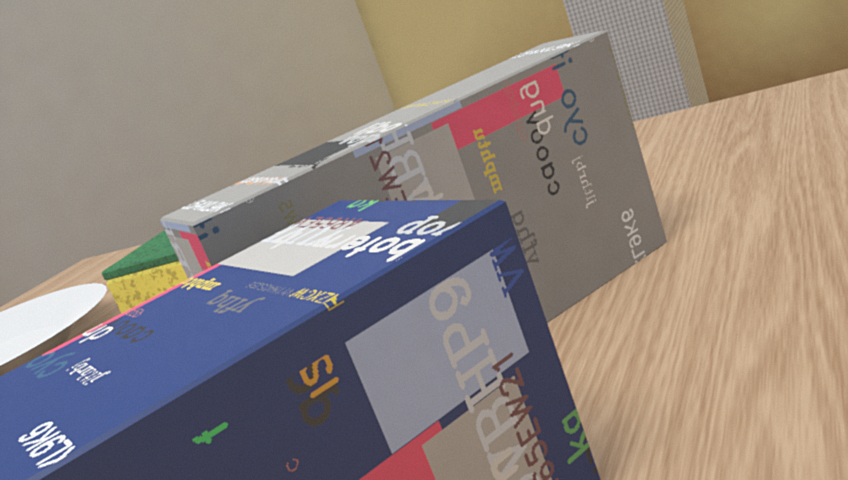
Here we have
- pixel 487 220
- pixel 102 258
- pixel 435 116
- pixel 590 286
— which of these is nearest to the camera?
pixel 487 220

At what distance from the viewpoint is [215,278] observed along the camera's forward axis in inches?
7.80

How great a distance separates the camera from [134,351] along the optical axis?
0.165 m

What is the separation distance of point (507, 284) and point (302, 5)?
171.39 inches

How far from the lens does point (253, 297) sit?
0.562 feet

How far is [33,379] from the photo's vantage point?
172 millimetres

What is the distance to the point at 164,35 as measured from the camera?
3774 millimetres

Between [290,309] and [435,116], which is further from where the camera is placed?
[435,116]

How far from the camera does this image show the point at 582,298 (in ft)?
0.991

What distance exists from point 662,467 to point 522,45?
3859 mm

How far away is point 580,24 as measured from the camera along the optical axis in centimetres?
262.7

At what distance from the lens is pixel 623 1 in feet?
8.358

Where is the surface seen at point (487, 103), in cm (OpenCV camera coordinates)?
(2.1, -4.6, 27.4)

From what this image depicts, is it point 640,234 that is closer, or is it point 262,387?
point 262,387

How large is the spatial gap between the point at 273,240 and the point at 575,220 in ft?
0.414

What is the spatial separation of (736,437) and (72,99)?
12.144 ft

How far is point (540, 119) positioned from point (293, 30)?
416.7 centimetres

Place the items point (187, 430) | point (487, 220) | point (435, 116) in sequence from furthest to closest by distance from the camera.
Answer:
point (435, 116), point (487, 220), point (187, 430)

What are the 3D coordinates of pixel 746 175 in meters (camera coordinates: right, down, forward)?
(0.143, -0.029, 0.364)

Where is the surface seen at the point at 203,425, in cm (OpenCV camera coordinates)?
(-3.7, 3.1, 13.8)

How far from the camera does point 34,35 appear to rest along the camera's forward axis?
11.118 feet

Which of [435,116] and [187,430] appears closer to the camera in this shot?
[187,430]

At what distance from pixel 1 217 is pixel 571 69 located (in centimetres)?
346.7
